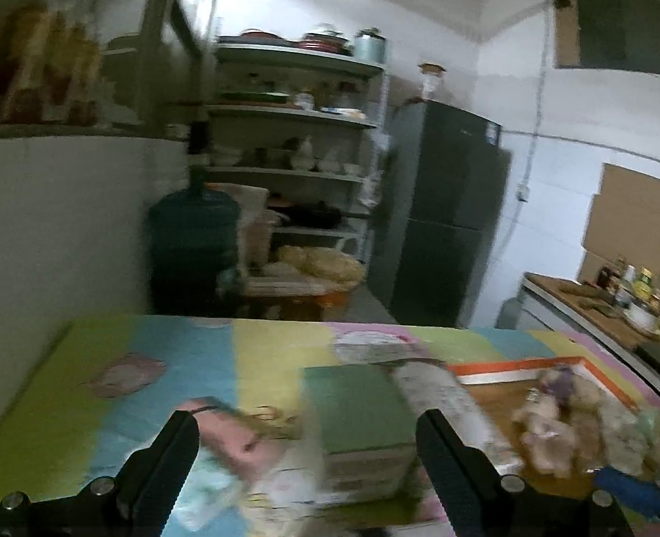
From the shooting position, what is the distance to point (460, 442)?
0.088m

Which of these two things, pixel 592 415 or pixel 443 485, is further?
pixel 592 415

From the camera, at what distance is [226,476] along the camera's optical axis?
18.9 cm

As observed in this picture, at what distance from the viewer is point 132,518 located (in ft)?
0.172

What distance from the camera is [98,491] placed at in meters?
0.056

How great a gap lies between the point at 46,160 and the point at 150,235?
1.980ft

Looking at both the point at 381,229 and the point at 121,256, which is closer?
the point at 121,256

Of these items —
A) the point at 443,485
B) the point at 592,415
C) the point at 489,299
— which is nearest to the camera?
the point at 443,485

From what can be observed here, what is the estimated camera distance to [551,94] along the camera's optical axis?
1624 millimetres

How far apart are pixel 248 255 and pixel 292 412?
1190 mm

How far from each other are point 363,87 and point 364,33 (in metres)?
0.420

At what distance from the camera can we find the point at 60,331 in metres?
0.364

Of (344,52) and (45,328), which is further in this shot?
(344,52)

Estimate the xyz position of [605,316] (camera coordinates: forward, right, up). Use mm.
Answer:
(972, 1037, -125)

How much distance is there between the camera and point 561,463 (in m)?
0.226

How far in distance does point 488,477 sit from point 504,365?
35.4 cm

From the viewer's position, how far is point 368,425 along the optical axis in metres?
0.207

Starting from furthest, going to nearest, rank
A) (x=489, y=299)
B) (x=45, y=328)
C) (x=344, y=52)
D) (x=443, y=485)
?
(x=489, y=299) → (x=344, y=52) → (x=45, y=328) → (x=443, y=485)

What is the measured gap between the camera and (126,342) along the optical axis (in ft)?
1.179

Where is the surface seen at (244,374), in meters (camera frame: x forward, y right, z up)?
(0.341, -0.090, -0.111)

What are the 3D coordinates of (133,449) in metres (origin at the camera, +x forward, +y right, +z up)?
(0.217, -0.161, -0.142)

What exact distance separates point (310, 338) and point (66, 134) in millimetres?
452

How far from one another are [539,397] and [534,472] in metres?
0.087
